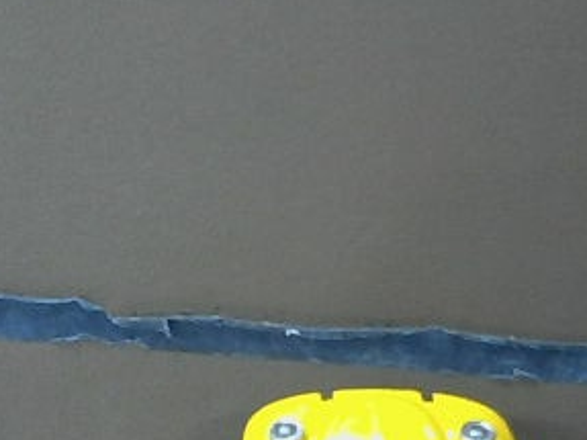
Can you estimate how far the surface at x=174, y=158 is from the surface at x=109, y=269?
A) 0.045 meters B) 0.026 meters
B

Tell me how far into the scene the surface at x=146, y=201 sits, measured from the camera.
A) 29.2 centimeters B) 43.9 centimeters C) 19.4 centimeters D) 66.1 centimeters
C

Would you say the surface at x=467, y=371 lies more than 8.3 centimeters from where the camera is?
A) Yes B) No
A

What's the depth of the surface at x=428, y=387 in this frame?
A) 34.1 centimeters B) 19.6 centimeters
B

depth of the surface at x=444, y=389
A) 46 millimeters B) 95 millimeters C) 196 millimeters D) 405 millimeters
C

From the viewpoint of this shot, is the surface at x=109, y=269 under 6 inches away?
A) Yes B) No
B

